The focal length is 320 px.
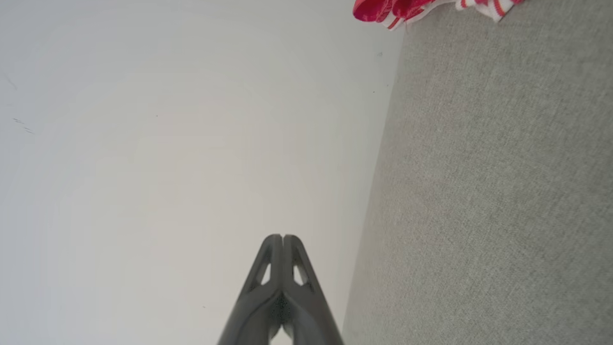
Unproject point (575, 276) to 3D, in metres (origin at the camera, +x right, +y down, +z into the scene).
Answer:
(0.111, 0.043, 0.134)

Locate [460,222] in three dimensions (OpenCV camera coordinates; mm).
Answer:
(98, 33, 208)

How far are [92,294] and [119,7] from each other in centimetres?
55.0

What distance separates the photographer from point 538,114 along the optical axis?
6.11 inches

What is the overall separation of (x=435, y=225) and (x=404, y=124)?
108 mm

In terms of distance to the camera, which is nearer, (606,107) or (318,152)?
(606,107)

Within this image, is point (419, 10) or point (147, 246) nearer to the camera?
point (419, 10)

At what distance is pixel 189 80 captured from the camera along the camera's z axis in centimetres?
50.7

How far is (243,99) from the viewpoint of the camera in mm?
528

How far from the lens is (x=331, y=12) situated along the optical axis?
508 millimetres

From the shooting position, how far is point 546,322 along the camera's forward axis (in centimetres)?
14.5

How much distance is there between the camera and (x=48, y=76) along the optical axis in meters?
0.472

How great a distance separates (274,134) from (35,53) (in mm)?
401

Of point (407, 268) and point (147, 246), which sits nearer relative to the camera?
point (407, 268)

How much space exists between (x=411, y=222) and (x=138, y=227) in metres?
0.511

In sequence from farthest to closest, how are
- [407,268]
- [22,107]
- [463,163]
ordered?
[22,107]
[407,268]
[463,163]

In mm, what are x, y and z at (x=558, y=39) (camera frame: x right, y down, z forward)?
(111, -59, 147)

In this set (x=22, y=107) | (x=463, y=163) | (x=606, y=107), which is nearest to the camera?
(x=606, y=107)

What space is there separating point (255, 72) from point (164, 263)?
0.414m

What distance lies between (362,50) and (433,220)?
37.2 centimetres

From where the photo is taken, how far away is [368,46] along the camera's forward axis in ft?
1.743

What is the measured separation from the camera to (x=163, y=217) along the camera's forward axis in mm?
576

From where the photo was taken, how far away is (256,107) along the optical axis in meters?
0.535
